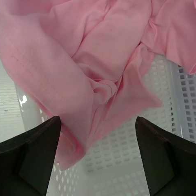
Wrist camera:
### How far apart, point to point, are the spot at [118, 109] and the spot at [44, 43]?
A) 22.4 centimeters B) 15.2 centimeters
B

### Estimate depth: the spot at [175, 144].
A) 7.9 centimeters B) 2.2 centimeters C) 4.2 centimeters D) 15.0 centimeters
A

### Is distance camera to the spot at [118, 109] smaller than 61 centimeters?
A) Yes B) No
A

